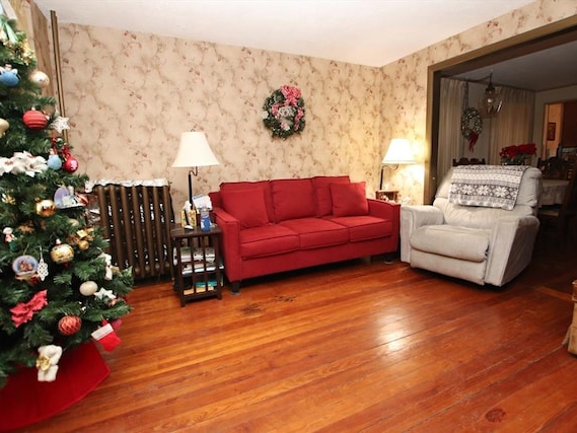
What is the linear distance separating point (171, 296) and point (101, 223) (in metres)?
0.84

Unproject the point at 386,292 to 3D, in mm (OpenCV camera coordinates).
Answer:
(808, 624, 2696)

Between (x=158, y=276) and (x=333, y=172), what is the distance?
2.29 metres

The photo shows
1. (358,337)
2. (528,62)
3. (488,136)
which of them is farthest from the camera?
(488,136)

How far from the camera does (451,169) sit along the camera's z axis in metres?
3.54

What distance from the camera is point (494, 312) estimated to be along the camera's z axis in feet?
7.47

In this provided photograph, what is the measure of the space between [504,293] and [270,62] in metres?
3.13

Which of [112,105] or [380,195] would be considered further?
[380,195]

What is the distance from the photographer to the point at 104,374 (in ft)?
5.61

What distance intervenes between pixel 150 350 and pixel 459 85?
208 inches

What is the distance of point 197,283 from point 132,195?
95cm

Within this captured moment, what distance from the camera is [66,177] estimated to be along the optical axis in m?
1.57

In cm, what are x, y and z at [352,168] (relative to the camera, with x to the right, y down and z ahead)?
(82, -61, 420)

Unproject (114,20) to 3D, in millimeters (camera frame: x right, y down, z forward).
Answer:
(-1456, -1637, 2820)

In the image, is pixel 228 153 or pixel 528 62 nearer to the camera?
pixel 228 153

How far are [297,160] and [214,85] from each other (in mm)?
1197

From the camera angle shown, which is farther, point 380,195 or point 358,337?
point 380,195

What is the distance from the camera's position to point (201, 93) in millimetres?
3322

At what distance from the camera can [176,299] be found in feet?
8.84

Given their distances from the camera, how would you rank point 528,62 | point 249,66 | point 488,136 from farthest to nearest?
point 488,136 → point 528,62 → point 249,66

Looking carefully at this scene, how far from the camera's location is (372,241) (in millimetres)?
3285

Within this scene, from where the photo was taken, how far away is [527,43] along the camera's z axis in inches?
105

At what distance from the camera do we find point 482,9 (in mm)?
2675
